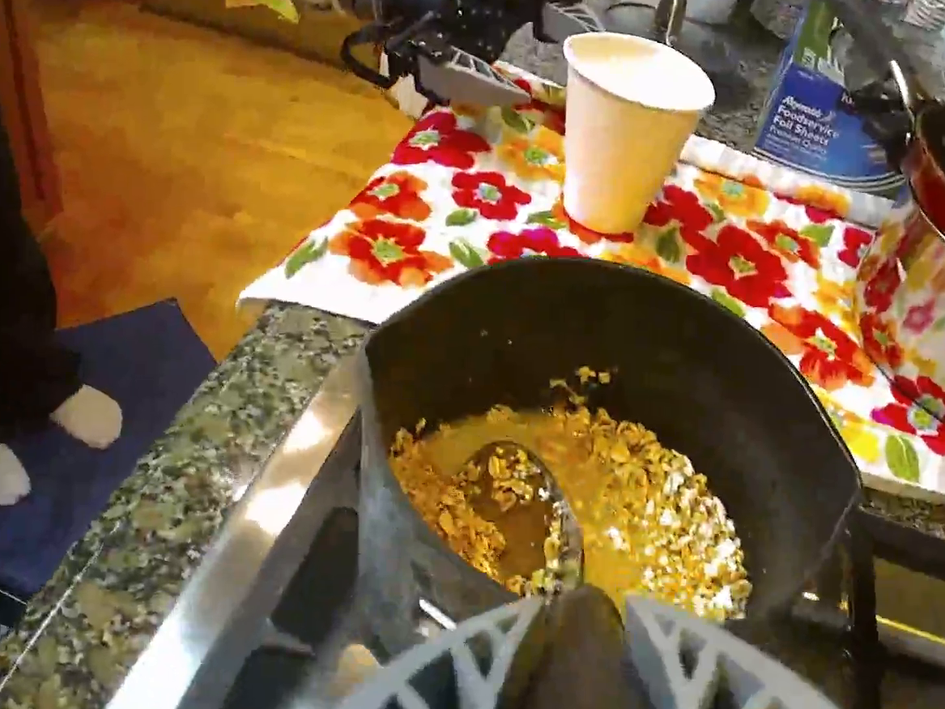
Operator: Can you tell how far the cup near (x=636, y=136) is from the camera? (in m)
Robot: 0.467 m.
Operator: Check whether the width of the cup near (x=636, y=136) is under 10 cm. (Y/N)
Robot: Y.
